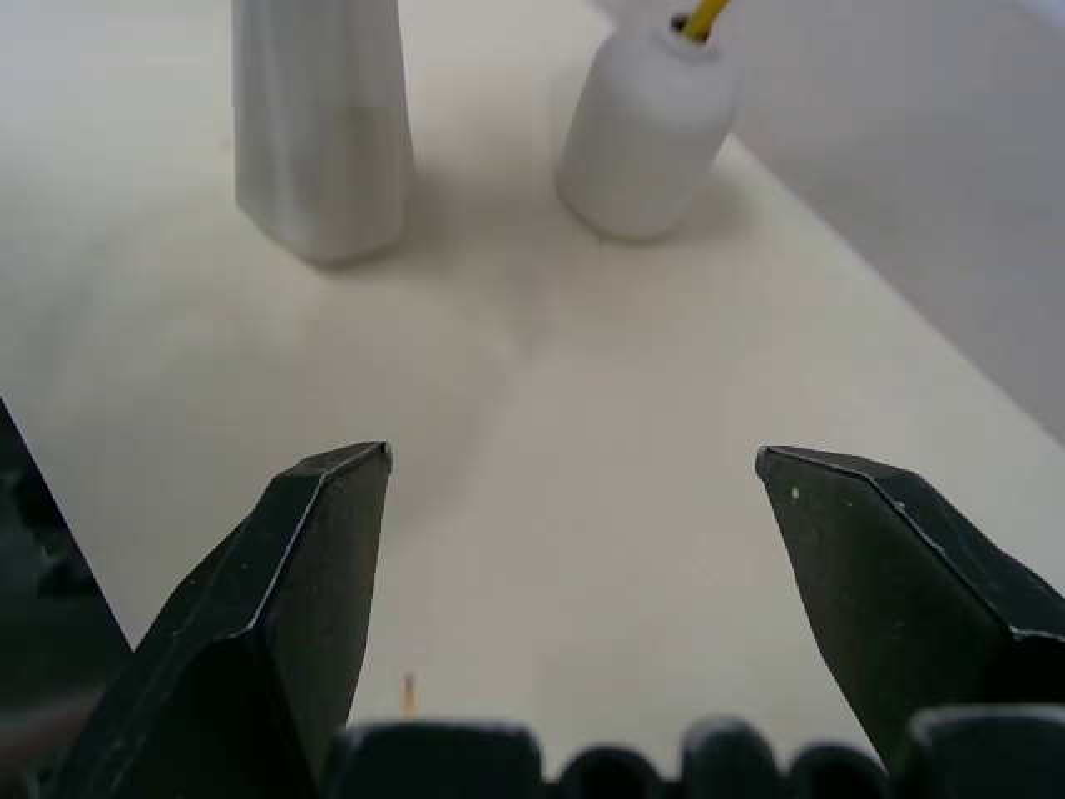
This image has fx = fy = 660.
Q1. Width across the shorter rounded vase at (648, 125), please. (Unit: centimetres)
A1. 7.1 cm.

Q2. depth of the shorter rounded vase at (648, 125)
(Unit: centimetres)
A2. 29.5 cm.

